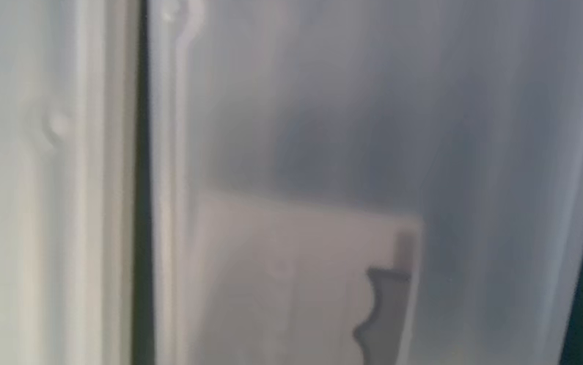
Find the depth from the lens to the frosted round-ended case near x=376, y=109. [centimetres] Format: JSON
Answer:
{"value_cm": 8.6}
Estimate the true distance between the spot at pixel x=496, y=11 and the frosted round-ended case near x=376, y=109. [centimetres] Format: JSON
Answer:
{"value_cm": 2.6}
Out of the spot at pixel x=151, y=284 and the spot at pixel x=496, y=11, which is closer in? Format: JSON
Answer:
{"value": "spot at pixel x=496, y=11"}
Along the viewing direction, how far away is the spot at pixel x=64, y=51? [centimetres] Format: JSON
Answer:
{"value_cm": 9.3}
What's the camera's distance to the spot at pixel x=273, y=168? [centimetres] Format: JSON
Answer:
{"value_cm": 9.3}
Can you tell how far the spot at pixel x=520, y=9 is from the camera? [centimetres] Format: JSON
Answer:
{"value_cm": 7.9}
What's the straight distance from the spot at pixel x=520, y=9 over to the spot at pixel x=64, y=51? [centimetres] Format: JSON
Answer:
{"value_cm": 7.8}
